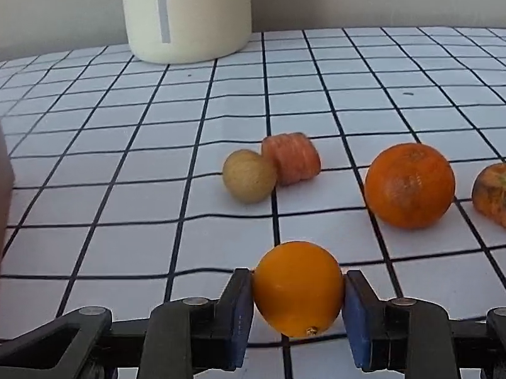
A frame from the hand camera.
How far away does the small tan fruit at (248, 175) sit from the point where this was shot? I'd say 9.2 inches.
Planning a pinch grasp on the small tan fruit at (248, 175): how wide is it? Around 1.1 inches across.
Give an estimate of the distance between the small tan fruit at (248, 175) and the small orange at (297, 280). About 4.0 inches, straight-line.
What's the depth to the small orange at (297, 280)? 5.5 inches from the camera.
